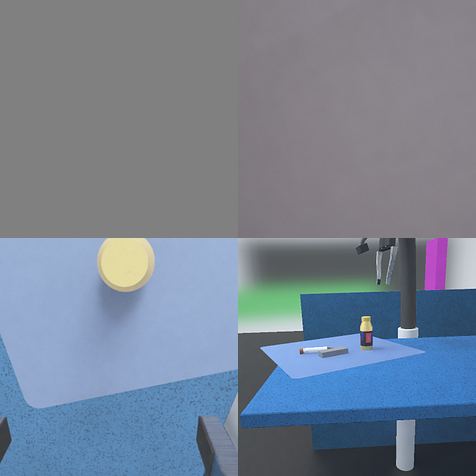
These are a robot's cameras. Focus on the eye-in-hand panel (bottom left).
How much is the distance from the bottle near <126, 261> to the point at <203, 284>, in m? -> 0.136m
Am I right that the point at <195, 367> is closer to the camera than the bottle near <126, 261>, or not? -> no
How far apart are the point at <33, 450> and the point at <98, 364> in real space, point to point, in m? -> 0.143m
If I'm looking through this camera, how far away is the point at <52, 374>, in m? -> 0.338m
need distance the point at <195, 367> to the point at <12, 302>
Answer in m. -> 0.208m
The point at <33, 450> or the point at <203, 284>, farther from camera? -> the point at <33, 450>
Give the depth of the point at <98, 364> relative to the camera. Answer in m. -> 0.332m
What's the camera depth reading for the point at <181, 243>, in m? -> 0.289m
